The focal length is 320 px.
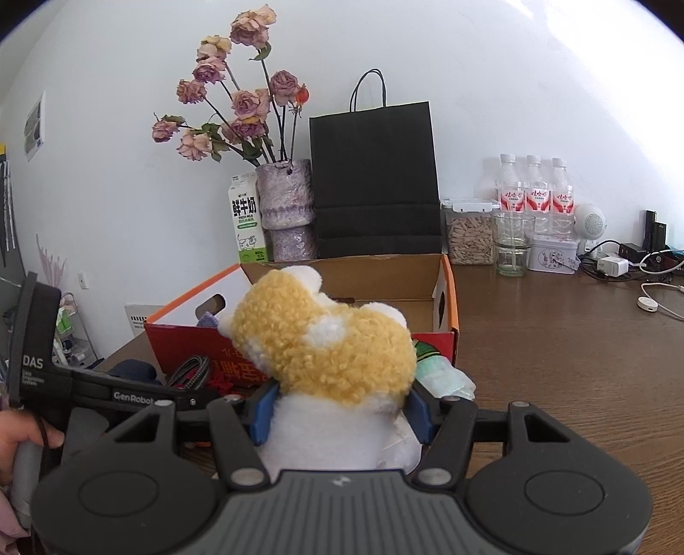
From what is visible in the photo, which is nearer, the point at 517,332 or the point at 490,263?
the point at 517,332

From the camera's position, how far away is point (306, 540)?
40 mm

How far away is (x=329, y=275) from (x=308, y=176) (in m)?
0.299

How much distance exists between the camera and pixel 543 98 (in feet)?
1.597

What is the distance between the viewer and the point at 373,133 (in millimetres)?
558

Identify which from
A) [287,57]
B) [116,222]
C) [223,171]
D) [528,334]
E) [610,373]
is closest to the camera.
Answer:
[610,373]

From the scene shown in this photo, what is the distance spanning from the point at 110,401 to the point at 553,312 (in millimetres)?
500

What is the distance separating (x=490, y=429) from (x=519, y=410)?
11 mm

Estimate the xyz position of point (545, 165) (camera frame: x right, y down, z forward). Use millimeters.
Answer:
(442, -311, 539)

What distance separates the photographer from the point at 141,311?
1.125 m

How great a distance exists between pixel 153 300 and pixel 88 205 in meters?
0.573

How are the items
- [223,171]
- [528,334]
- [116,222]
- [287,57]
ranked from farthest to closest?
1. [116,222]
2. [223,171]
3. [287,57]
4. [528,334]

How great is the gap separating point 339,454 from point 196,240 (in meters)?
0.956

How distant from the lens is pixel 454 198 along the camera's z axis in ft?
2.143

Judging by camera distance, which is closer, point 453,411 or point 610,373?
point 453,411

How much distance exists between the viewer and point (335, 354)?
116 mm

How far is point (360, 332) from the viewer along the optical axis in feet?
0.391

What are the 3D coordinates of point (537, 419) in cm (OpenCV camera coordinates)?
(5.6, 3.2, 7.5)

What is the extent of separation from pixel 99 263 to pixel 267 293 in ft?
4.772

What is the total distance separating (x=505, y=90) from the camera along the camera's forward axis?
0.510m

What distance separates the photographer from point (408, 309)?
1.442 ft

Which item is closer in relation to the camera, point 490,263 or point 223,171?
point 490,263

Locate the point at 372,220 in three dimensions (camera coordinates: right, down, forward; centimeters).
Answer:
(6.0, -17.7, 62.2)
